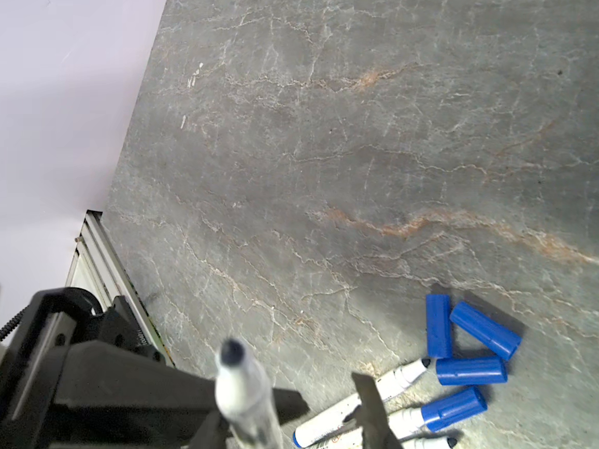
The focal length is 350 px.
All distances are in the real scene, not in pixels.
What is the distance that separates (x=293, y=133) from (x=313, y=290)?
133 mm

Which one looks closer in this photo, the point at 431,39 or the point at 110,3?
the point at 431,39

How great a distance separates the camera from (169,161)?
0.461 metres

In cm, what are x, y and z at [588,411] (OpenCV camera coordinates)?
(13.7, 8.4, 16.6)

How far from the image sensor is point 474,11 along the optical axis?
8.80 inches

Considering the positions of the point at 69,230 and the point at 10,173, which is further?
the point at 69,230

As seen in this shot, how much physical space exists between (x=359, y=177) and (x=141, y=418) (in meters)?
0.203

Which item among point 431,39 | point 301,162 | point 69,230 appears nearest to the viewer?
point 431,39

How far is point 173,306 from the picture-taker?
0.416m

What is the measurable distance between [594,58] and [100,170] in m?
0.662

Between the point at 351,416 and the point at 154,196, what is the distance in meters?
0.376

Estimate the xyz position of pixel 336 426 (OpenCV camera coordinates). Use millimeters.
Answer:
(26, 132, 241)

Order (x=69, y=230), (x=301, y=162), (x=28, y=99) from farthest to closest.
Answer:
1. (x=69, y=230)
2. (x=28, y=99)
3. (x=301, y=162)

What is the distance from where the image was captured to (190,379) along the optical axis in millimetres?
117

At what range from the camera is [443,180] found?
22.3 cm

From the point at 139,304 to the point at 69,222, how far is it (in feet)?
0.899

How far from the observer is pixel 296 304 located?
0.956ft

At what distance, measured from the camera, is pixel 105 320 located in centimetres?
14.8

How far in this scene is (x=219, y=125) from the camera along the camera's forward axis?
39.4 cm

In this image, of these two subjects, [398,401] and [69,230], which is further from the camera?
[69,230]

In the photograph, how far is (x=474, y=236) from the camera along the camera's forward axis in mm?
208

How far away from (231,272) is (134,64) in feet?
1.336

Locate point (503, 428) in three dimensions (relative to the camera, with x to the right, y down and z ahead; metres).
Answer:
(0.110, 0.103, 0.187)
